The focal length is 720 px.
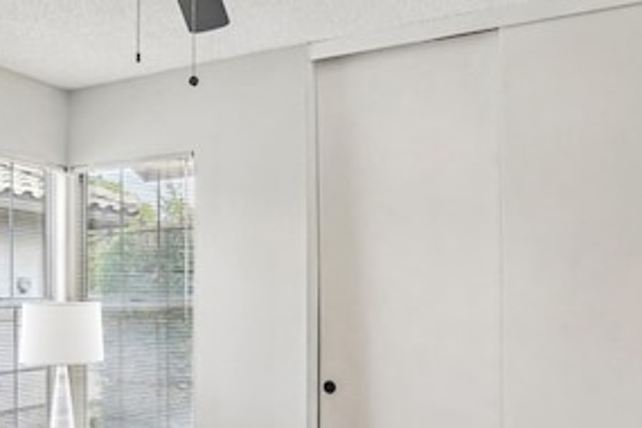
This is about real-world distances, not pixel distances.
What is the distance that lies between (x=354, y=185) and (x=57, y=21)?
1.52 metres

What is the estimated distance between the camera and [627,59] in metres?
3.03

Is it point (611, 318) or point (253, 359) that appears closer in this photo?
point (611, 318)

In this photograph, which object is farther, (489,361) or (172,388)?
(172,388)

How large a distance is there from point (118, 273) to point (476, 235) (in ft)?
6.40

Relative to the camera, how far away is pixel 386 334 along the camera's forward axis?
11.0 ft

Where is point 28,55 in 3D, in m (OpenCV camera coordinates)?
(-1.45, -0.78, 3.46)

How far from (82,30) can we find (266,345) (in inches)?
67.2

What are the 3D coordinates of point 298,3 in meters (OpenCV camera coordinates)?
(-0.11, -0.86, 3.05)

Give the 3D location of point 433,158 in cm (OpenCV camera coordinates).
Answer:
(48, -24, 335)

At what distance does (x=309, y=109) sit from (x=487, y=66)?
82cm

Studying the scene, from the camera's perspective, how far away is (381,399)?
3.33 meters

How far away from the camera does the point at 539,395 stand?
3.02 meters

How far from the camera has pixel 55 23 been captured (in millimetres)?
3050

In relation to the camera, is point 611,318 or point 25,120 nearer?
point 611,318

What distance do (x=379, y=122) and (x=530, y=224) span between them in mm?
824

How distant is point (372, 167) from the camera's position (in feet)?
11.3

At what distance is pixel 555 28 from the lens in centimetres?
314

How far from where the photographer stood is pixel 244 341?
3574 mm

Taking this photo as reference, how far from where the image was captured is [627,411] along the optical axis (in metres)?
2.89

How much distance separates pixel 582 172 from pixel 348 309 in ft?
3.78
